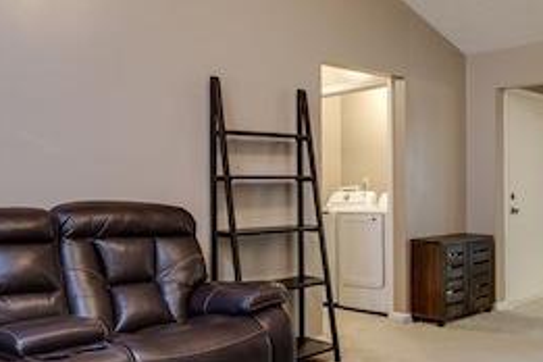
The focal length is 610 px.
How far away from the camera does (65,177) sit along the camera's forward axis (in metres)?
3.52

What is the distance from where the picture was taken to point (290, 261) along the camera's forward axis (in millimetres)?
4336

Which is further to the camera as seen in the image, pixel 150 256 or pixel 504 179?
pixel 504 179

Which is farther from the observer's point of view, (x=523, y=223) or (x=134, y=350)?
(x=523, y=223)

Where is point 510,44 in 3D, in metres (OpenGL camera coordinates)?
(2.11, 1.22, -5.12)

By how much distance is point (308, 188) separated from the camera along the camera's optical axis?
463 centimetres

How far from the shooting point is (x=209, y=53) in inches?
157

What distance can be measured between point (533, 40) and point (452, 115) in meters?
0.98

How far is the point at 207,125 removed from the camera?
13.0 ft

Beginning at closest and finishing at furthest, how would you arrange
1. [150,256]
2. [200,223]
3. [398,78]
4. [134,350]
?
[134,350]
[150,256]
[200,223]
[398,78]

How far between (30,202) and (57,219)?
0.27 m

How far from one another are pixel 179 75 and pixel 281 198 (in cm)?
106

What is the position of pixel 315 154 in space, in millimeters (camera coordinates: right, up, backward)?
(325, 182, -4317)

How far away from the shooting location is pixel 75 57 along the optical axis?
355cm

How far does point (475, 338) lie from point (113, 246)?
2.62 metres

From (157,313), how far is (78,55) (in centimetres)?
141

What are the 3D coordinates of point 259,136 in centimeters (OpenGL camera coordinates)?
(-5, 29, -413)

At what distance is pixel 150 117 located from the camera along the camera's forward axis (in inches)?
149

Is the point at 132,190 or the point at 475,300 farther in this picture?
the point at 475,300

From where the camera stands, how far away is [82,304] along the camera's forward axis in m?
3.07

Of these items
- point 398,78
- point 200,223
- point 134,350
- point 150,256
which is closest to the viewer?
point 134,350

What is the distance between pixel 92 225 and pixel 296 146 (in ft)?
5.10

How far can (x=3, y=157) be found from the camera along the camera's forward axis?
11.0 ft
